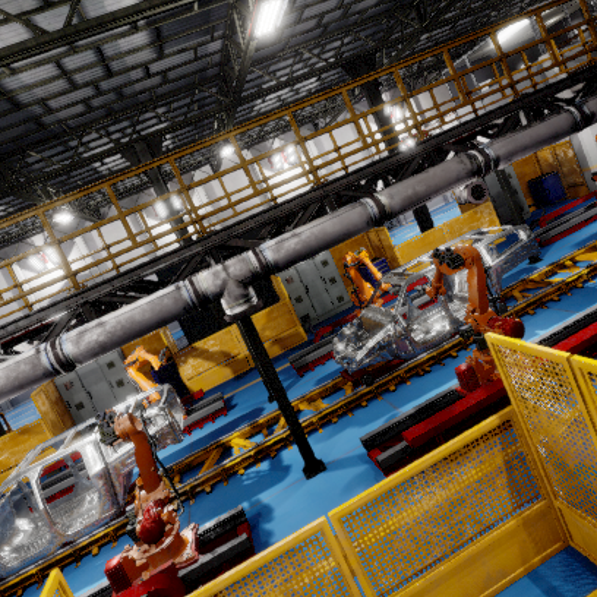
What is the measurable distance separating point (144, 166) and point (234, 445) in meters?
5.92

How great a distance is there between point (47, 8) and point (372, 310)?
8.54 meters

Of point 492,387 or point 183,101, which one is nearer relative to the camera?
point 492,387

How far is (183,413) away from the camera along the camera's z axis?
9902 mm

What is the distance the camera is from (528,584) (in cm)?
452

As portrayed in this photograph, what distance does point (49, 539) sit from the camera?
8.11 metres

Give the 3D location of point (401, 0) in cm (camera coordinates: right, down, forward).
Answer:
(363, -1052, 1571)

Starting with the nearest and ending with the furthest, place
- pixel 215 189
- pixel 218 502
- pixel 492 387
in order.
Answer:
pixel 492 387, pixel 218 502, pixel 215 189

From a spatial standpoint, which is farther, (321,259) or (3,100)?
(321,259)

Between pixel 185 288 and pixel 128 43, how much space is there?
7.53 metres

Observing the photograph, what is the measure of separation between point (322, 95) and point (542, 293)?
639 cm

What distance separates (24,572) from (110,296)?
526 cm

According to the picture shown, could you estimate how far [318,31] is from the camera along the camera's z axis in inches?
598

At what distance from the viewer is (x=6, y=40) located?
28.1 feet

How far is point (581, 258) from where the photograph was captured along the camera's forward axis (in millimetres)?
11325

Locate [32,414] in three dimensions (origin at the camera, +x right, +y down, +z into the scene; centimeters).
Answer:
(-1337, 574, 2405)

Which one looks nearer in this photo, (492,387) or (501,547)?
(501,547)

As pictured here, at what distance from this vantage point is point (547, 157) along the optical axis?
18.3 meters

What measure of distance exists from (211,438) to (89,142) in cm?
1145

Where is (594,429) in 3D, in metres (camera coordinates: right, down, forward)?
(2.14, 0.93, 3.49)

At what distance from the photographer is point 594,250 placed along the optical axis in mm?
11529

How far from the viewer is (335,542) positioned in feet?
13.7

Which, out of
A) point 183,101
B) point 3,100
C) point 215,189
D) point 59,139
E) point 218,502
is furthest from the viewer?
point 215,189
